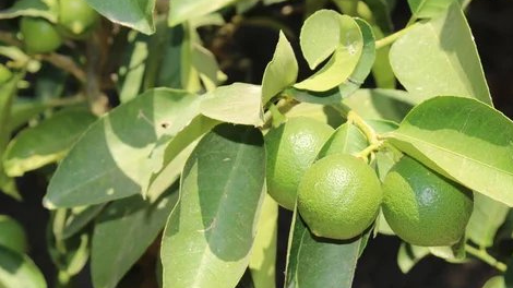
Regardless of how they appear in the image, the bigger of the green lemon @ (293, 156) and the cluster of green fruit @ (361, 189) is the cluster of green fruit.
From where the picture was taken, the green leaf @ (212, 225) is about 21.3 inches away.
